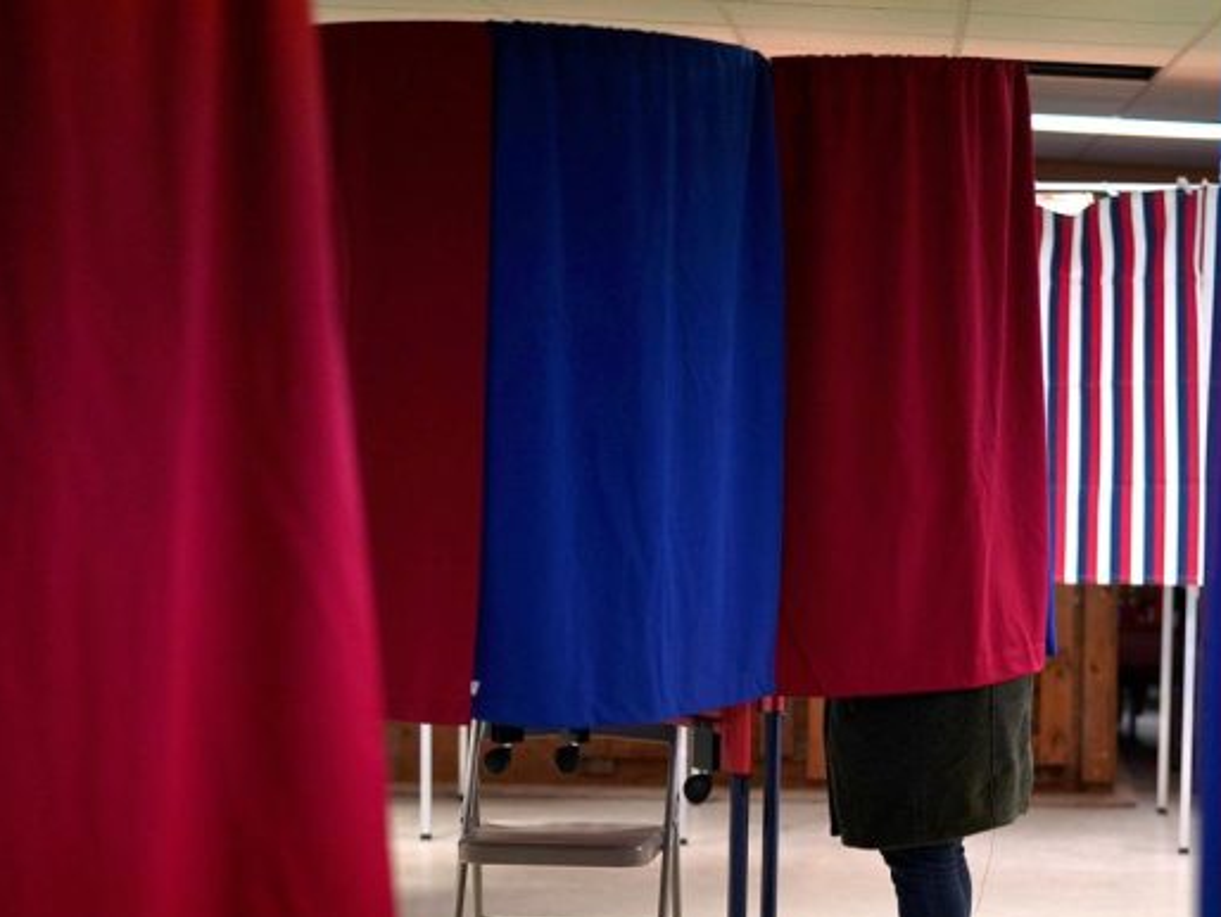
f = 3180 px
(1) If I'm looking through this camera, how far away is the red curtain at (416, 333)?
Solution: Close to 16.3 ft.
(2) If I'm looking through this camera, how far away is the spot at (79, 896)?
Solution: Close to 11.1 ft.
(3) If I'm looking through this camera, how far away is the spot at (362, 262)?
Solution: Close to 16.4 ft.
(4) If I'm looking through this camera, how far away is the spot at (127, 51)?
Solution: Close to 11.2 ft.
(5) If I'm looking through this camera, how far away is the spot at (319, 875)?
Solution: Close to 11.6 ft.
